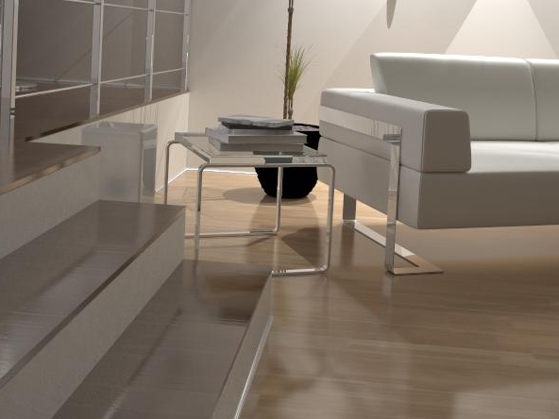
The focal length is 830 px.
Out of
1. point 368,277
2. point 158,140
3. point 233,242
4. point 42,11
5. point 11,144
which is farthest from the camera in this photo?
point 42,11

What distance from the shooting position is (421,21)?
4.37m

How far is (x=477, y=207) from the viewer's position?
2.73m

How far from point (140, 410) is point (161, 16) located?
3.39 m

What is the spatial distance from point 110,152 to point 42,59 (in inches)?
93.6

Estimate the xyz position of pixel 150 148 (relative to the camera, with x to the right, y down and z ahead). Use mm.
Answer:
(-405, -192, 2610)

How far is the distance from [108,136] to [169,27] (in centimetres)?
217

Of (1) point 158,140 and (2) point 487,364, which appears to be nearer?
(2) point 487,364

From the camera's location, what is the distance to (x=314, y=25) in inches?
175

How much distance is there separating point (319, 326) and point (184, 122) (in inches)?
95.2

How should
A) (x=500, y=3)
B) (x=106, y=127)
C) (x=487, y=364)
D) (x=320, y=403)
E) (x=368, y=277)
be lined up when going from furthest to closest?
(x=500, y=3), (x=368, y=277), (x=106, y=127), (x=487, y=364), (x=320, y=403)

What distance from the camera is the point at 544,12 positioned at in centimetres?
430

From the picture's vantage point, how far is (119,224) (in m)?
2.09

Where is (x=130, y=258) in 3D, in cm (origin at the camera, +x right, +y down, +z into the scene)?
(-32, 10, 181)

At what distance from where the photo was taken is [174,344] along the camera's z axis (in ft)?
5.76

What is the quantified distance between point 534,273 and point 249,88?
211 centimetres

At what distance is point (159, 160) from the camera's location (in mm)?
4049

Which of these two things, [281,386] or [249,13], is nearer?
[281,386]

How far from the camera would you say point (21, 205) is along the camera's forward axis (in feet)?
5.99

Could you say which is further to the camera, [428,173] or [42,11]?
[42,11]

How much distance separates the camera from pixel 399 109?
2758 millimetres

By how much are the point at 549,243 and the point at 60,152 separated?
2.09 m

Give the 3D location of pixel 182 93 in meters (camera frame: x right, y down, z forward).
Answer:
(-0.53, -0.62, 4.45)
